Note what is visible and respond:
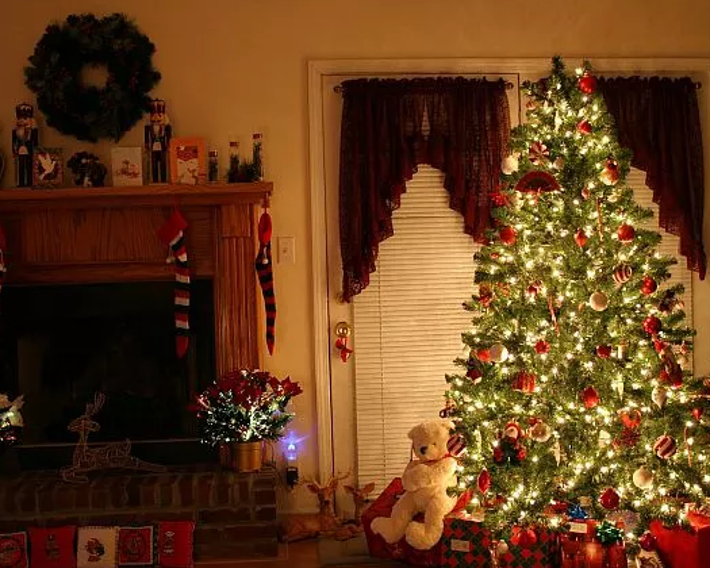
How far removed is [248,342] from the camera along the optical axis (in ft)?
15.0

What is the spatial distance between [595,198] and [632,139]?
1.25 meters

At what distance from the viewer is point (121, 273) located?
15.2 ft

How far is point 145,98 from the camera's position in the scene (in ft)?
15.4

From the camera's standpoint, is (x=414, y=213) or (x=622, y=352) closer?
(x=622, y=352)

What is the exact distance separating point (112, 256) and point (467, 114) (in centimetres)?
203

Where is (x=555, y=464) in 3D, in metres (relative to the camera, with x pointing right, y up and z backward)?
(0.84, -0.76, -3.70)

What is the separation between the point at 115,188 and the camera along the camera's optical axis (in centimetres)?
442

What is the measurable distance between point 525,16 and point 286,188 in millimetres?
1619

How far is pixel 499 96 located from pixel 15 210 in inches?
104

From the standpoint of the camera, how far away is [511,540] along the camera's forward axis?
11.9 feet

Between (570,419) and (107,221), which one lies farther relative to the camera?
(107,221)

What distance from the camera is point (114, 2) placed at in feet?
15.5

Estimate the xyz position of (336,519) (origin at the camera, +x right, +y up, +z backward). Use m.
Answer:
(-0.10, -1.22, -4.52)

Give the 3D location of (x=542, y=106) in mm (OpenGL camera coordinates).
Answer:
(832, 787, -3903)

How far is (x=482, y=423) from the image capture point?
12.4 ft

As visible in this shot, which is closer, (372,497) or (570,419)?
(570,419)

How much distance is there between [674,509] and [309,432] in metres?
1.96

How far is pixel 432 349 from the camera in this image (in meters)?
4.85

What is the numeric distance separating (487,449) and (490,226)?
144cm

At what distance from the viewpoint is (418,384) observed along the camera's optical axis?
4.83 m
